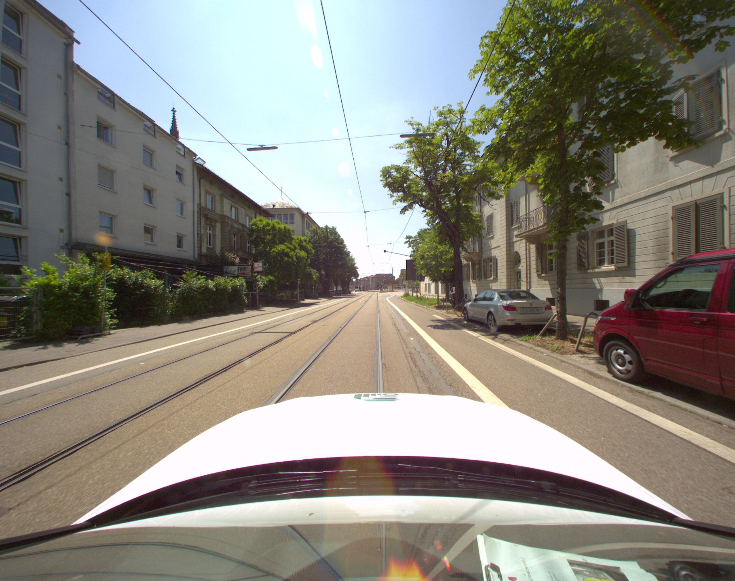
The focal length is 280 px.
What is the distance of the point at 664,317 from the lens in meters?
3.75

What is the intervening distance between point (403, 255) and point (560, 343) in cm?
2858

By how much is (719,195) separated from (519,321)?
5894mm

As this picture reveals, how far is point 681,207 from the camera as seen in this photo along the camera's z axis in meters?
8.24

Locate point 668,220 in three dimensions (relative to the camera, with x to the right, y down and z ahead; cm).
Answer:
(932, -213, 865)

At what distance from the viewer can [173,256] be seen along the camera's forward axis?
2270 centimetres

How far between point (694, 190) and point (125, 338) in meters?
19.3

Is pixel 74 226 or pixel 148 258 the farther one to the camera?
pixel 148 258

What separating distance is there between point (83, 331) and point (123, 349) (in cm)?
322

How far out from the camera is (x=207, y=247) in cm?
2784

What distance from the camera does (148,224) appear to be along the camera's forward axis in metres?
20.3

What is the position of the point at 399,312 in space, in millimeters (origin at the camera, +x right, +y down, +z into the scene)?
(1761, 1542, 18070)

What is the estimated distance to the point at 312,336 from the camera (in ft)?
30.2

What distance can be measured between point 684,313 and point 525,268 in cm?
1465

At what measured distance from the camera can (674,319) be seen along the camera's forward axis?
3663 millimetres

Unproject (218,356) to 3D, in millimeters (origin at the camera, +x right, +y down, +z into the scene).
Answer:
(-3666, 1589, 6538)

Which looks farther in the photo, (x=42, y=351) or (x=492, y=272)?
(x=492, y=272)

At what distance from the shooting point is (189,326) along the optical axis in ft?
45.2

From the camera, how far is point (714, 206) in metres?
7.49

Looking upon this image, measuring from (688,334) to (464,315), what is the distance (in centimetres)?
959

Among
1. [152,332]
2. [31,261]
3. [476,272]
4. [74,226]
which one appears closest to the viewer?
[152,332]

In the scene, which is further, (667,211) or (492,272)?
(492,272)

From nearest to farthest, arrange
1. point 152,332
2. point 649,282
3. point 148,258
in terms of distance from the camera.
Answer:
1. point 649,282
2. point 152,332
3. point 148,258
